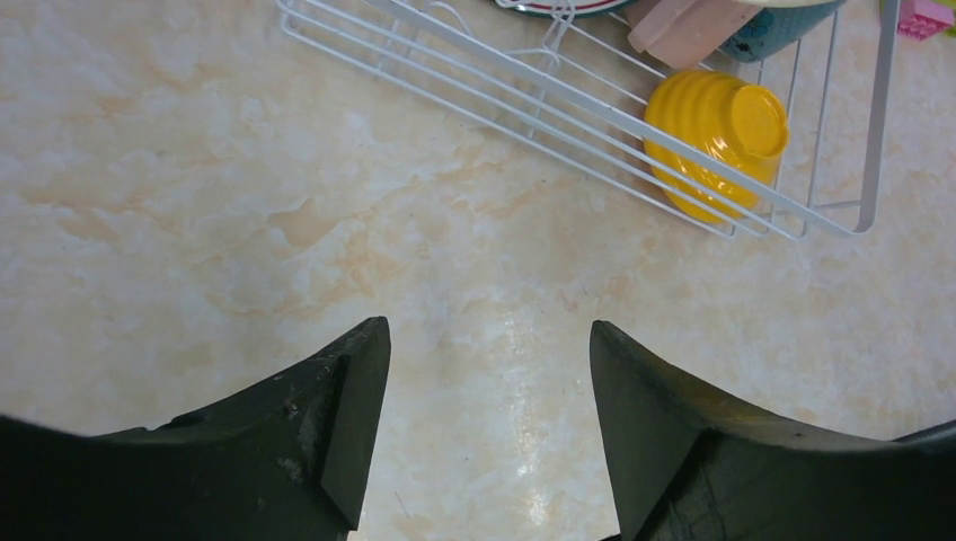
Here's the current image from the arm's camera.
Quick one: fingertip distance to the yellow bowl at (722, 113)?
28.5 cm

Is the gripper to the left of the dish rack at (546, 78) in the image? True or false?
true

How far forward along the gripper's pointing direction does the blue cup sit relative to the gripper's fingertips?
30.3 cm

the depth at the dish rack?
25.4 cm

Looking down from my wrist, is the blue cup off to my left? True or false?
false

